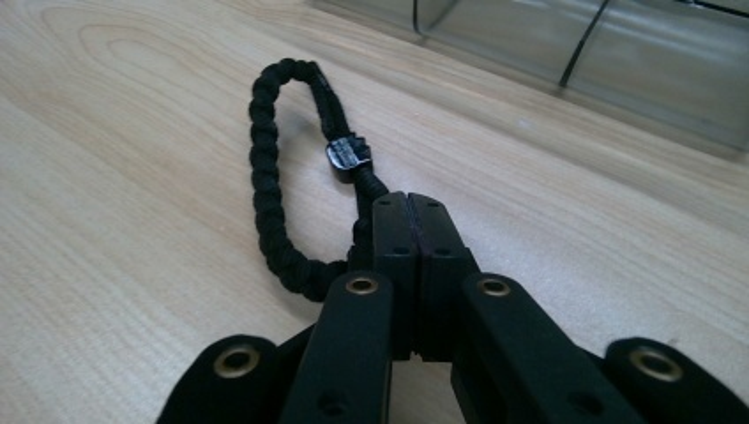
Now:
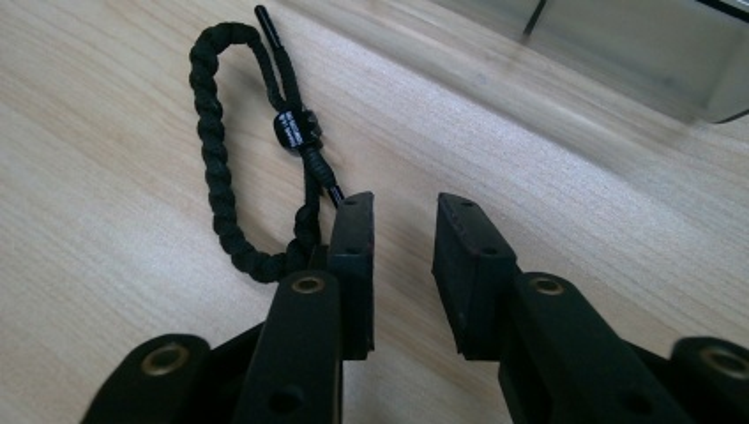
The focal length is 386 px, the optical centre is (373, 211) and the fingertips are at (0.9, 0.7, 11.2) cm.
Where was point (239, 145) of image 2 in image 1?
[287, 173]
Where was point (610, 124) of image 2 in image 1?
[654, 160]
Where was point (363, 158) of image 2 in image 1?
[412, 185]
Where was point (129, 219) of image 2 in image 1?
[160, 239]
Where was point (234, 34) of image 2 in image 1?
[296, 67]
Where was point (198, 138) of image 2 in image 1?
[248, 165]
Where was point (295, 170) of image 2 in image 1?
[342, 195]
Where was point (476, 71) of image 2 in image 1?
[517, 117]
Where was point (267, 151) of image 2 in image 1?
[315, 178]
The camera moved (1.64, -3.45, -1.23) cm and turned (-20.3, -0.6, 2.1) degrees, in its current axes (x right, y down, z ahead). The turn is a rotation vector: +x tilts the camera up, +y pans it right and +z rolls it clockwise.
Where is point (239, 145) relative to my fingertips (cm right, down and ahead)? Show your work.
Same point in image 1: (287, 173)
Lens distortion: small
Without the rotation = (287, 173) rotated by (20.3, 0.6, -2.1) degrees = (278, 27)
Parallax in y = 27 − 145 = -118 px
Pixels from centre = 27 − 211 = -184 px
Depth = (focal length × move down − pixels from centre × move ahead) / parallax = (386 × (-3.45) − (-184) × (-1.23)) / (-118) = (-1331.7 − 226.32) / (-118) = -1558.02 / (-118) = 13.2 cm
Right of the camera = (x − centre x) × depth / focal length = (239 − 373) × 13.2 / 386 = -4.6 cm
Down from the camera = (y − centre y) × depth / focal length = (145 − 211) × 13.2 / 386 = -2.3 cm
Offset = (right, down, depth) − fingertips = (-4.6, -2.3, 13.2) − (0.9, 0.7, 11.2) = (-5.5, -3.0, 2.0) cm
Is that point where the fingertips would close? no
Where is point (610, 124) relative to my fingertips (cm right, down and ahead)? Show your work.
Same point in image 1: (654, 160)
Lens distortion: small
Without the rotation = (654, 160) rotated by (20.3, 0.6, -2.1) degrees = (692, -6)
Parallax in y = -6 − 124 = -130 px
Pixels from centre = -6 − 211 = -217 px
Depth = (focal length × move down − pixels from centre × move ahead) / parallax = (386 × (-3.45) − (-217) × (-1.23)) / (-130) = (-1331.7 − 266.91) / (-130) = -1598.61 / (-130) = 12.3 cm
Right of the camera = (x − centre x) × depth / focal length = (610 − 373) × 12.3 / 386 = 7.6 cm
Down from the camera = (y − centre y) × depth / focal length = (124 − 211) × 12.3 / 386 = -2.8 cm
Offset = (right, down, depth) − fingertips = (7.6, -2.8, 12.3) − (0.9, 0.7, 11.2) = (6.7, -3.5, 1.1) cm
Is that point where the fingertips would close? no
